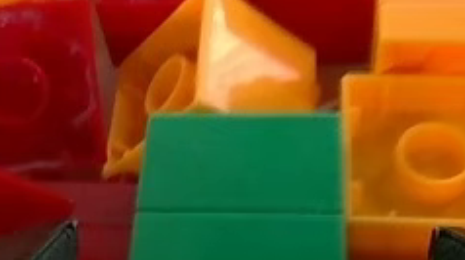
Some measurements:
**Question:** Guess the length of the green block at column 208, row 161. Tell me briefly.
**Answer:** The maximum extent of the green block at column 208, row 161 is roughly 29 millimetres.

